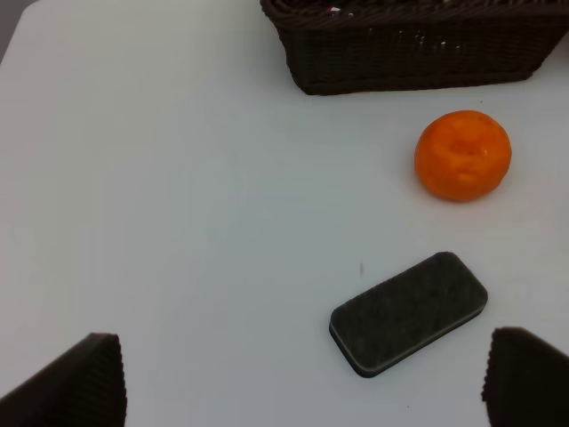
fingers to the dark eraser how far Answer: 0.270 meters from the fingertips.
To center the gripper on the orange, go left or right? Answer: right
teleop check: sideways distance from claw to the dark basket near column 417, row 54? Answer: About 0.112 meters to the right.
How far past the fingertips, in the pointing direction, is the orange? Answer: Estimated 0.303 meters.
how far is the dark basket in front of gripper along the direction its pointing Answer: About 0.396 meters, forward only.
